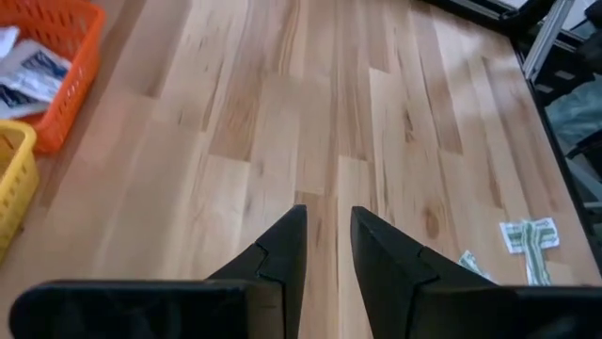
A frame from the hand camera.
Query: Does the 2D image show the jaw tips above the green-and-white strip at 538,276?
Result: yes
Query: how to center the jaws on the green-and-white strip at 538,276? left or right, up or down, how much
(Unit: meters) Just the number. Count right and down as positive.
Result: 0.253, 0.169
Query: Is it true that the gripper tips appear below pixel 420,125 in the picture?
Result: yes
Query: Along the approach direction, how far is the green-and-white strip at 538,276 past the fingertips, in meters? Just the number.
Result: 0.183
